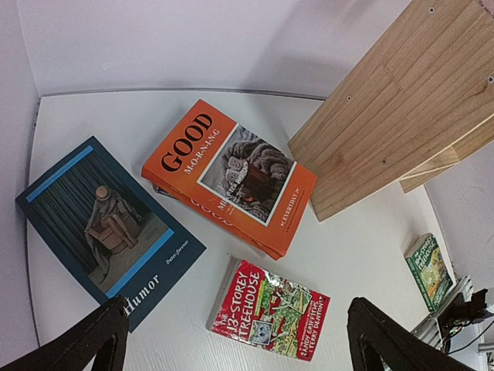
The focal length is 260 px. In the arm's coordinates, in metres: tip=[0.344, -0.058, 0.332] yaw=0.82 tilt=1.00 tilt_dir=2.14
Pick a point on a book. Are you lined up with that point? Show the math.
Book: at (119, 243)
Going straight down, the gripper lands at: (162, 312)
Error right in the picture ~ -0.077 m
Error up in the picture ~ 0.093 m
Picture right, in the arm's axes = (cos(yaw), sin(yaw)) = (cos(0.82), sin(0.82)) = (0.682, 0.731)
Picture up, in the arm's axes = (-sin(yaw), cos(yaw)) = (-0.731, 0.682)
Move = error right * picture right + error up * picture up = -0.077 * (0.682, 0.731) + 0.093 * (-0.731, 0.682) = (-0.120, 0.007) m
Goal = tip + move = (0.344, -0.058) + (-0.120, 0.007) = (0.224, -0.051) m
Length of the move = sqrt((-0.120)**2 + 0.007**2) = 0.120 m
Lined up (within 0.02 m)? 0.120 >= 0.02, so no
